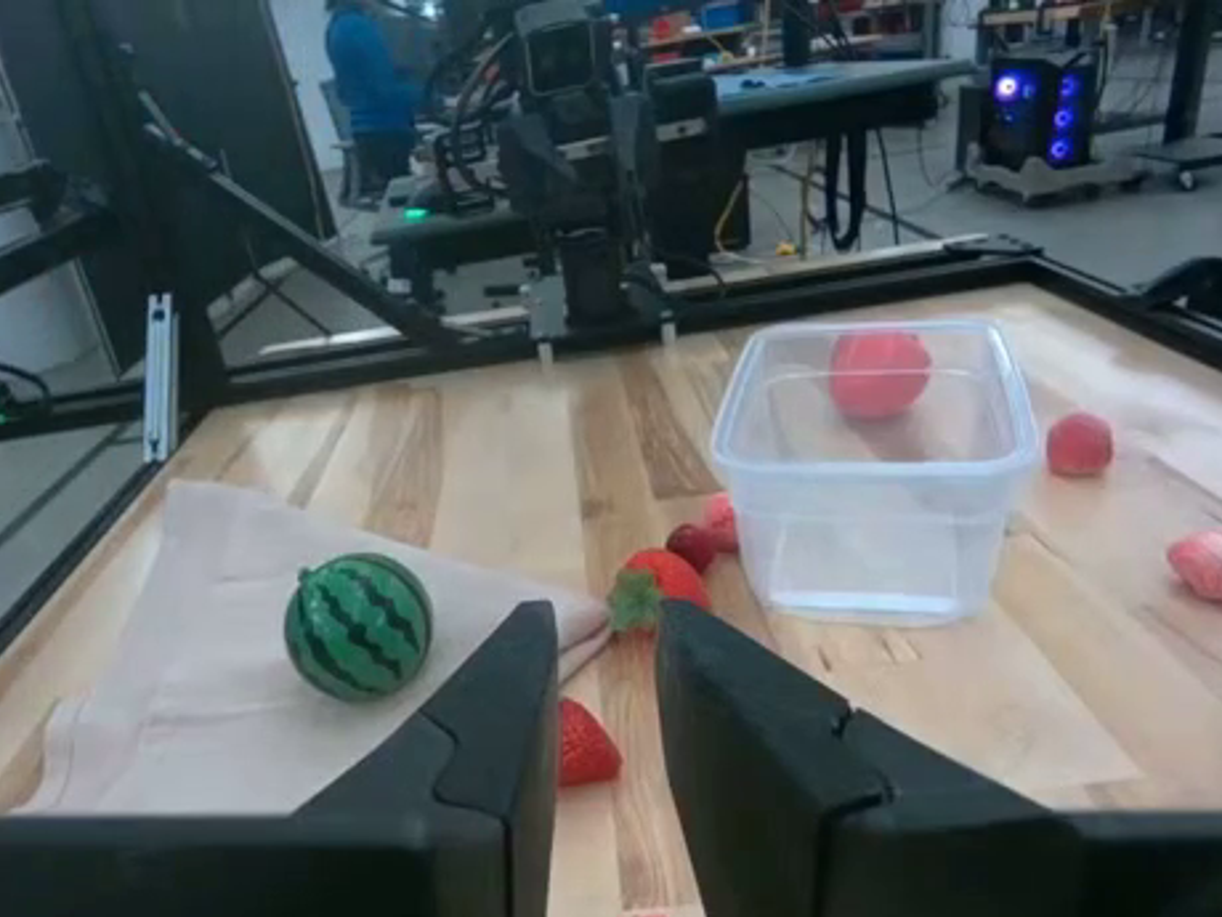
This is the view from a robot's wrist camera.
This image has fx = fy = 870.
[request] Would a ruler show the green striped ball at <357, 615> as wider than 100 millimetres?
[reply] no
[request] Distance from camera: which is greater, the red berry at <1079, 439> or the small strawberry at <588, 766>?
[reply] The red berry is more distant.
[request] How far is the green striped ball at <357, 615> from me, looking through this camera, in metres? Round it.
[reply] 0.35 metres, roughly.
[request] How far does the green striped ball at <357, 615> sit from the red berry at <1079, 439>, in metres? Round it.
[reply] Roughly 0.38 metres in a straight line.
